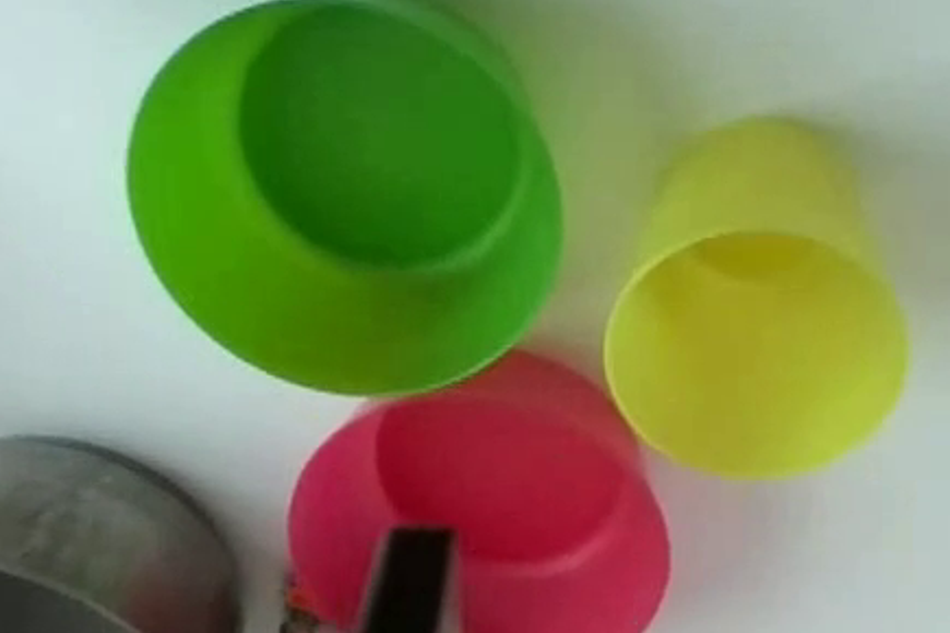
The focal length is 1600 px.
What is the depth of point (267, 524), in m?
0.55
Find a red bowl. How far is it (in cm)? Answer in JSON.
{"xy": [505, 505], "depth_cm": 53.1}
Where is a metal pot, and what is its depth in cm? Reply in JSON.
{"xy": [121, 544], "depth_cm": 50.2}
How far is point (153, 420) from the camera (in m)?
0.53
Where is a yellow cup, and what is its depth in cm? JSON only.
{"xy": [758, 326], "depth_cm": 47.4}
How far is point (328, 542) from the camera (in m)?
0.52
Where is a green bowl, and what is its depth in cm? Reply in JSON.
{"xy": [350, 188], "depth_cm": 47.8}
